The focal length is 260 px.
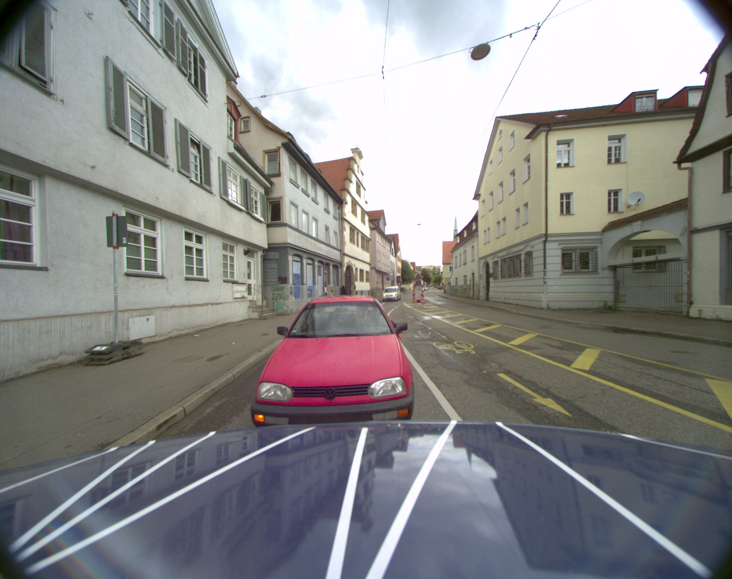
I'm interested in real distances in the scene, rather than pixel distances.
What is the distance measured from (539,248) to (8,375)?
67.6 feet

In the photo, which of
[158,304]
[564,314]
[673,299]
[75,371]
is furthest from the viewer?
[673,299]

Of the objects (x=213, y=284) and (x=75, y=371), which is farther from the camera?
(x=213, y=284)

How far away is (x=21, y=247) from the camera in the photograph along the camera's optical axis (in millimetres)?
4556

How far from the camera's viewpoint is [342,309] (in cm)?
394

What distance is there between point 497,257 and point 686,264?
12.1 meters

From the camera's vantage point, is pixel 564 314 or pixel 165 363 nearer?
pixel 165 363

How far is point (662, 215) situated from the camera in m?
11.7

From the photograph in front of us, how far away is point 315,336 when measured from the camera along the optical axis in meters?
4.52

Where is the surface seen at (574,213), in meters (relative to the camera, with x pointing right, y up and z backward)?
(12.25, 4.66, -15.23)

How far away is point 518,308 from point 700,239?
809 centimetres

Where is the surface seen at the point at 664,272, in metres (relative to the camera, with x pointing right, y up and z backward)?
(13.97, 0.92, -12.07)

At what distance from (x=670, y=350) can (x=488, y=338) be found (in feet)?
13.8

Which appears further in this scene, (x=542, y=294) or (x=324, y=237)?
(x=324, y=237)

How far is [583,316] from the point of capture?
1282 cm

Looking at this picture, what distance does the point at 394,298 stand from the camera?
1165 inches

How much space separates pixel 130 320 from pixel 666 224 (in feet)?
66.5

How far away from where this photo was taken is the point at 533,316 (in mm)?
14075

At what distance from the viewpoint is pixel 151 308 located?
22.5ft

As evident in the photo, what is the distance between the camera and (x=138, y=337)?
6296 millimetres

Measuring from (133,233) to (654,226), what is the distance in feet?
66.7

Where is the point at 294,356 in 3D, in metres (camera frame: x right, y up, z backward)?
(-0.87, -0.77, -3.09)

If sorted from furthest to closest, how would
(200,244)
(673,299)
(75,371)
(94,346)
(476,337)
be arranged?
(673,299) → (200,244) → (476,337) → (94,346) → (75,371)
